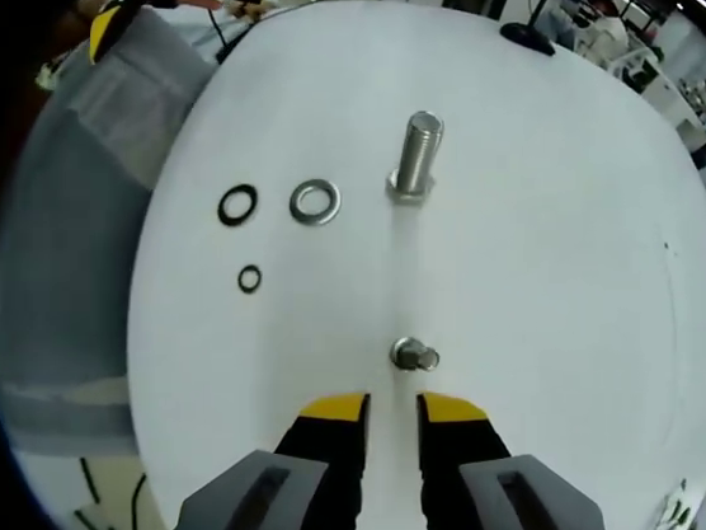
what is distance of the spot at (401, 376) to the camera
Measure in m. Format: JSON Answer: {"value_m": 0.148}
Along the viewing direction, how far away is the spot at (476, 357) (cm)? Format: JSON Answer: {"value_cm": 14.9}
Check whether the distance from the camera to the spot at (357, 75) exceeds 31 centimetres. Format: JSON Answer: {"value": false}
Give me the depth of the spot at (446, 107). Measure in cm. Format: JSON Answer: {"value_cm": 20.8}
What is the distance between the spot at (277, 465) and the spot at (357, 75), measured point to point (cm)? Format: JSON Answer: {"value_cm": 29.9}
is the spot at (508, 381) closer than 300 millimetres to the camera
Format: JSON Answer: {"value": true}
